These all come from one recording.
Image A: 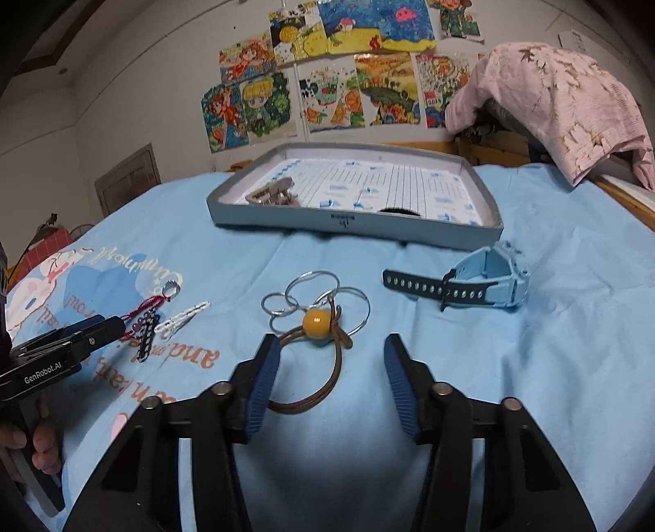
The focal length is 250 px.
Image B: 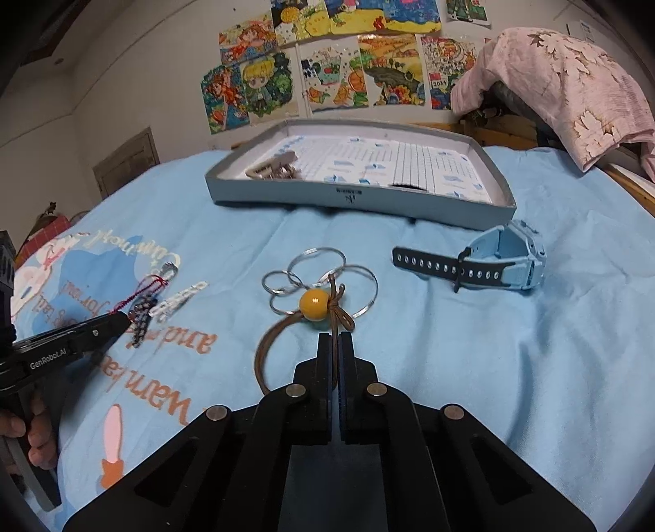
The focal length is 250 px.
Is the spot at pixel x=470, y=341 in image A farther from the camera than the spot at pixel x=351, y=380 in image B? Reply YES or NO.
YES
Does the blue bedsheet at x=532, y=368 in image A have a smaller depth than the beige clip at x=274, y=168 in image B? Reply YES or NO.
YES
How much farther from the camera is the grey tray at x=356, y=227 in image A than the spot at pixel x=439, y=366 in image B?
14.7 cm
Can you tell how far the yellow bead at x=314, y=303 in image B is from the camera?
approximately 13.2 cm
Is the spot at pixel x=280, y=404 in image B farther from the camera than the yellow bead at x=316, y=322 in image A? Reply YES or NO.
NO
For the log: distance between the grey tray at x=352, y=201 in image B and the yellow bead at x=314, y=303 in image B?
approximately 13.7 cm
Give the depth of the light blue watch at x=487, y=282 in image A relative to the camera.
approximately 14.5 cm
